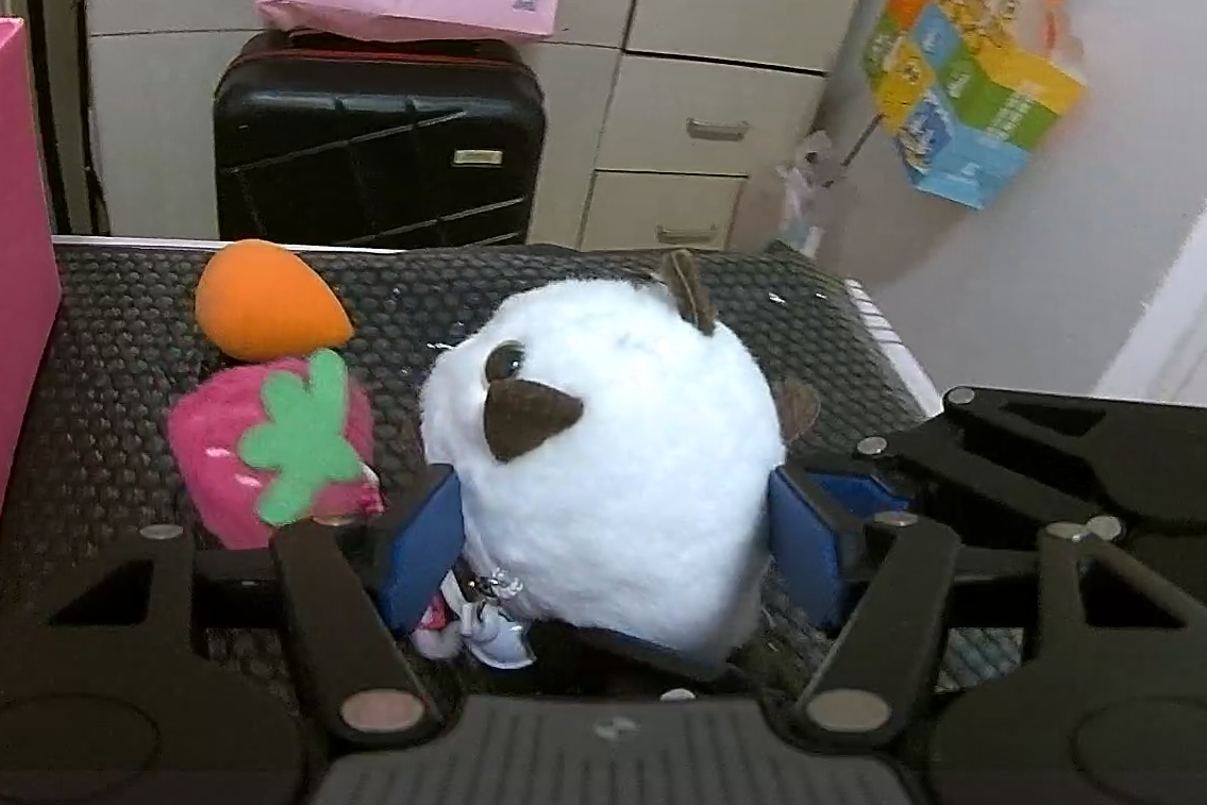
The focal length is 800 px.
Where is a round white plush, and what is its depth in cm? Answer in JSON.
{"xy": [612, 459], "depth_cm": 13.9}
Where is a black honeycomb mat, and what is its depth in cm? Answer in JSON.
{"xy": [112, 342], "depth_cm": 24.0}
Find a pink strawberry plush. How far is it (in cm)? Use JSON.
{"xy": [271, 459], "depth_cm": 18.0}
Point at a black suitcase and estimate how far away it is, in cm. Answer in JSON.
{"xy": [378, 151], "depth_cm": 76.3}
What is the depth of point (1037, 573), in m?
0.086
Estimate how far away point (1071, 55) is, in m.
0.697
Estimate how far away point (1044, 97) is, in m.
0.694
